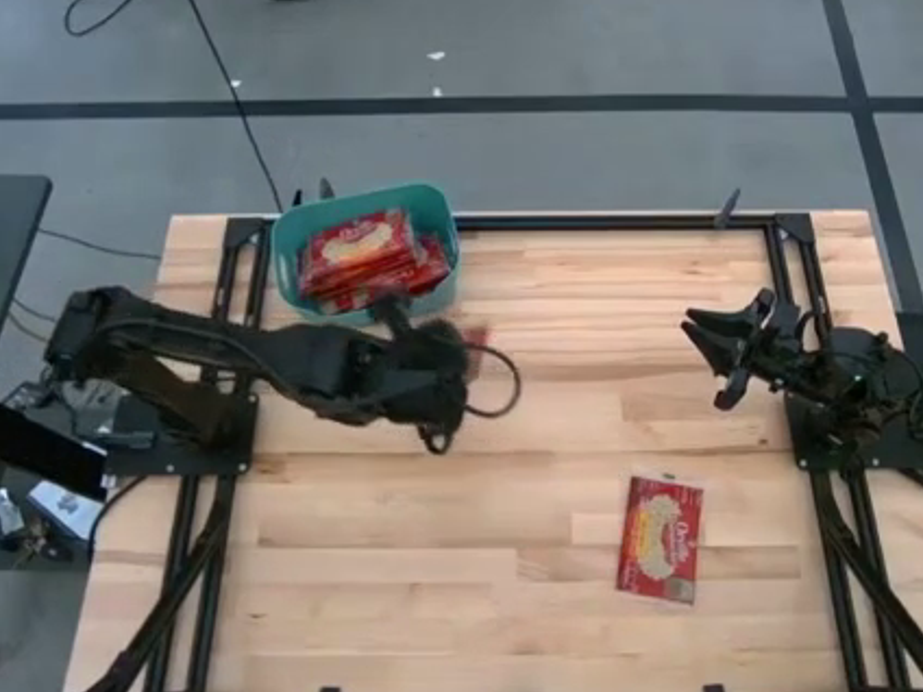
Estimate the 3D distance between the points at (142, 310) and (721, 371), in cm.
64.7
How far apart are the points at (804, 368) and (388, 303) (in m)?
0.506
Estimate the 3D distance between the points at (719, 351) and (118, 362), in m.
0.671
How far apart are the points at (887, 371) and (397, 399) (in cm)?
60.2
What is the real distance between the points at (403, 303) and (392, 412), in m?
0.148
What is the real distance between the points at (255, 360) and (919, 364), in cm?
76.5
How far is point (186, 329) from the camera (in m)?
0.630
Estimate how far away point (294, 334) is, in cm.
64.1
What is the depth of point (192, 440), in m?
0.904
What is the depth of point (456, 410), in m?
0.679
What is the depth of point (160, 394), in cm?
80.2
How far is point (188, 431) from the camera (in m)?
0.881
